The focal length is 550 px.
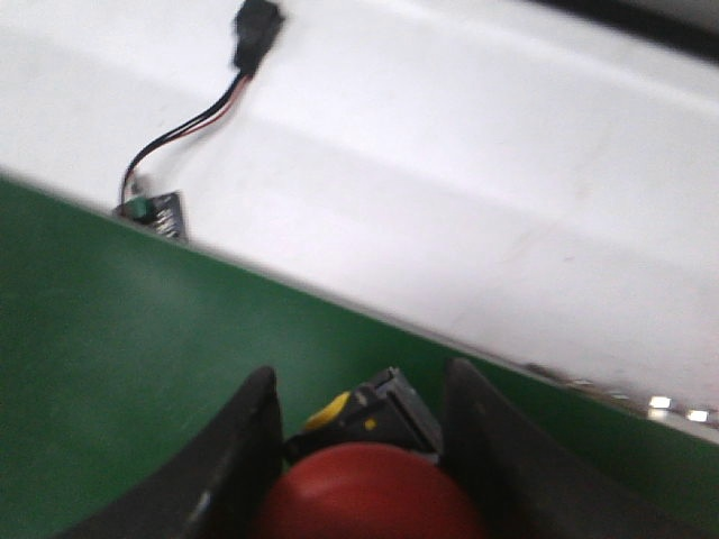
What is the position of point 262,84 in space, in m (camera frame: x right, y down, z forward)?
(-0.050, -0.092, 0.296)

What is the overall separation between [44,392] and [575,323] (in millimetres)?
235

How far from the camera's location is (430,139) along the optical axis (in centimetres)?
28.7

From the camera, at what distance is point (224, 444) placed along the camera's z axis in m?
0.082

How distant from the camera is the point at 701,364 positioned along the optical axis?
263 millimetres

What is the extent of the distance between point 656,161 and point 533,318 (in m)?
0.101

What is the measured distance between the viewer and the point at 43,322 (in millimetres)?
221

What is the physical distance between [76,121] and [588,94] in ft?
0.878

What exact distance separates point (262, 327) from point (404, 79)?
15.6cm

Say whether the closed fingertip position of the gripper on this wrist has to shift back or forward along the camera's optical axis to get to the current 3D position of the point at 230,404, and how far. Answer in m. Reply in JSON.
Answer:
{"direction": "back", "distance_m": 0.021}

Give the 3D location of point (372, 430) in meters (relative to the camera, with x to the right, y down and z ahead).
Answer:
(0.003, 0.034, 0.109)

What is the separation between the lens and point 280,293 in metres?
0.214

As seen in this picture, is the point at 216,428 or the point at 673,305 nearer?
the point at 216,428

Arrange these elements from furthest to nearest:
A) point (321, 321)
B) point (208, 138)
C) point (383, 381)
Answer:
1. point (208, 138)
2. point (321, 321)
3. point (383, 381)

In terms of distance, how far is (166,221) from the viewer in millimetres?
284

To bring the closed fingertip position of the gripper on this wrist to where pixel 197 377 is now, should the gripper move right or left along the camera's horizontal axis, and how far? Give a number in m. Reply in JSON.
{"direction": "left", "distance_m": 0.064}

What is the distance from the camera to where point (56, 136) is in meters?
0.297

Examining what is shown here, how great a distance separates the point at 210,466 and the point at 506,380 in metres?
0.151

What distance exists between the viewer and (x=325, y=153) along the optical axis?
29.0 centimetres

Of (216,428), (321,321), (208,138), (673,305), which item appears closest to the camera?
(216,428)

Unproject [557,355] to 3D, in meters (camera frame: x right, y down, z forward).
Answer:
(0.097, 0.047, 0.267)

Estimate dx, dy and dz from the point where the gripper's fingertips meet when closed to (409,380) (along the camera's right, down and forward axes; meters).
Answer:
(0.017, 0.015, 0.093)

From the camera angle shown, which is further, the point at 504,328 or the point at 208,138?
the point at 208,138

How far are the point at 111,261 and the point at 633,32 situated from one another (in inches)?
10.74

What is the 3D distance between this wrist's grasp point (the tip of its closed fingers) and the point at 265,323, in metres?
0.105

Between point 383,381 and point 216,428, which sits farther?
point 383,381

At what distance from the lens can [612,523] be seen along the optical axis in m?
0.060
